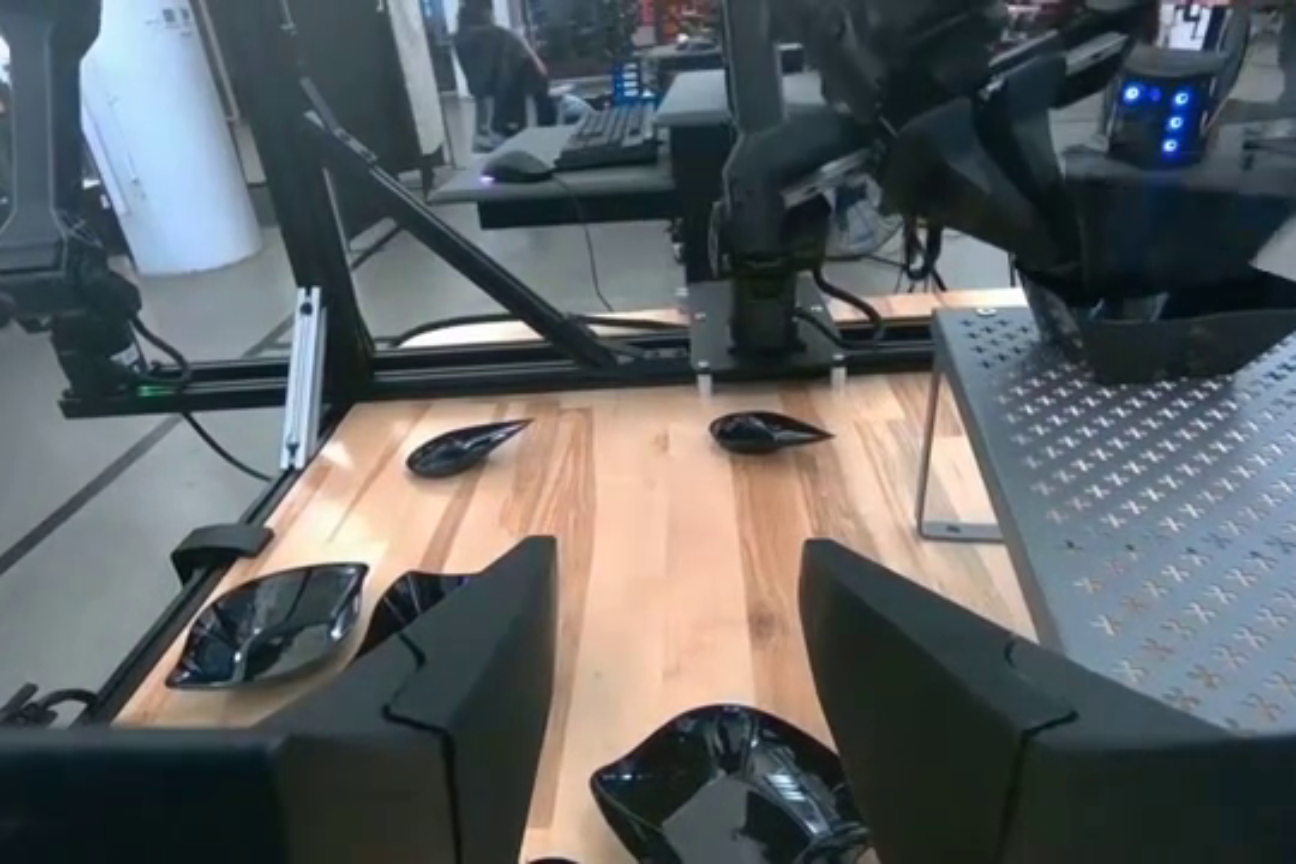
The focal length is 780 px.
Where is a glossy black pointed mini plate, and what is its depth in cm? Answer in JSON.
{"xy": [452, 454], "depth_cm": 59.4}
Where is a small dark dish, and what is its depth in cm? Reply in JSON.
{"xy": [272, 632], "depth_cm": 41.6}
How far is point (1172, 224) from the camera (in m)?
0.301
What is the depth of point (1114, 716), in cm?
6.0
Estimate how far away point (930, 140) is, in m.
0.320
